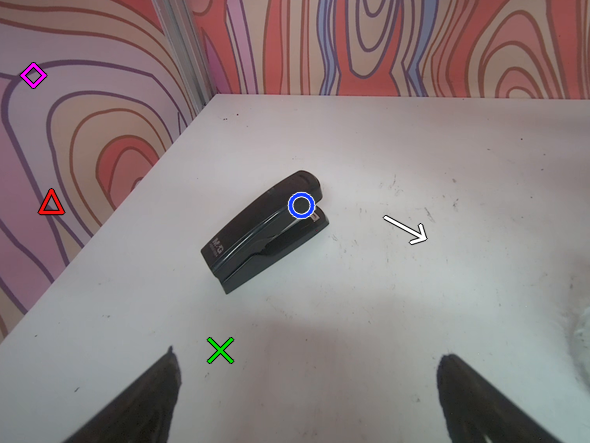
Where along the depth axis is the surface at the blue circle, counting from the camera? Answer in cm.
I'd estimate 19.7 cm.

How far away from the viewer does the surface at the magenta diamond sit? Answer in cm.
It's roughly 24.9 cm from the lens.

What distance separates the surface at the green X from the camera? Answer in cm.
I'd estimate 17.8 cm.

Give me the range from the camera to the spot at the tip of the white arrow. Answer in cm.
That's 21.2 cm.

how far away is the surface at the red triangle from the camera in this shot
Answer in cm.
Approximately 27.2 cm.

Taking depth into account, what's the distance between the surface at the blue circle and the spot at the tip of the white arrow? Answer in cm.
The distance is about 10.6 cm.

